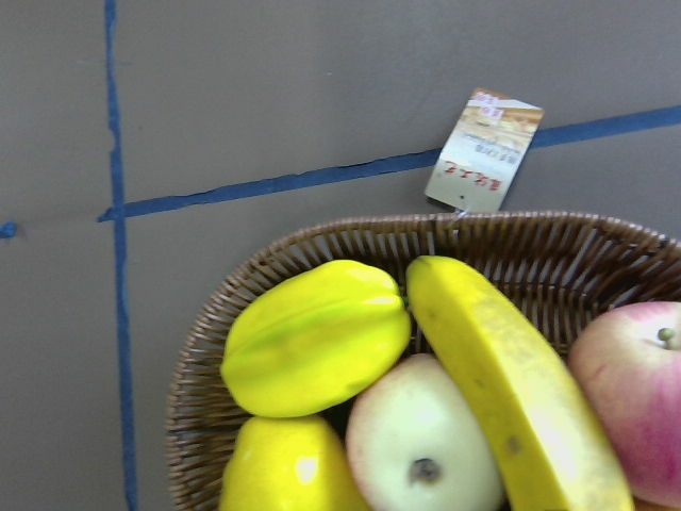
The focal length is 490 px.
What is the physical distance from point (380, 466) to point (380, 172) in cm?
17.0

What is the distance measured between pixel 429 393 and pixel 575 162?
0.160m

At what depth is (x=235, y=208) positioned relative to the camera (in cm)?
32.7

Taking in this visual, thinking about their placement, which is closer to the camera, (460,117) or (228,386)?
(228,386)

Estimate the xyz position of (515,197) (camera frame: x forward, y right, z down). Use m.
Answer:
(0.286, 0.101, -0.033)

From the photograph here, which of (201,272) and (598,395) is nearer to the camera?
(598,395)

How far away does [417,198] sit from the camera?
0.299m

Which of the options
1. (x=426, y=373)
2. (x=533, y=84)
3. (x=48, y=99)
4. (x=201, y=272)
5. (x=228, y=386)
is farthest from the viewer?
(x=48, y=99)

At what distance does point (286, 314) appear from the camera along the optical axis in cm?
24.5

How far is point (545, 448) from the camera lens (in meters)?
0.181

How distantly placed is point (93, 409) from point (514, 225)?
30.1cm

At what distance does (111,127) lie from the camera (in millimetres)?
355

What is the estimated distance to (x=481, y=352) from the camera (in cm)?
20.4

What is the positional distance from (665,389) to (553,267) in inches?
3.49

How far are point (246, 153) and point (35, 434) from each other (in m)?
0.251

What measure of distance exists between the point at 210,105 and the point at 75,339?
7.48 inches

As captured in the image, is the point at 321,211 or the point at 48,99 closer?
the point at 321,211

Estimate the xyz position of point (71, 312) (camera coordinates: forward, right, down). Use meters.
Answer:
(0.351, -0.193, 0.042)

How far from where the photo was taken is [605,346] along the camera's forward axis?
206 mm

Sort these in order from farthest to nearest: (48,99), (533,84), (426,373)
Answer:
(48,99) → (533,84) → (426,373)

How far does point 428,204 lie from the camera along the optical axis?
0.298m

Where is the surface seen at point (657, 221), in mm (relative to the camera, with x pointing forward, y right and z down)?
(269, 172, -17)

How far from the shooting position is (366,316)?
0.768ft
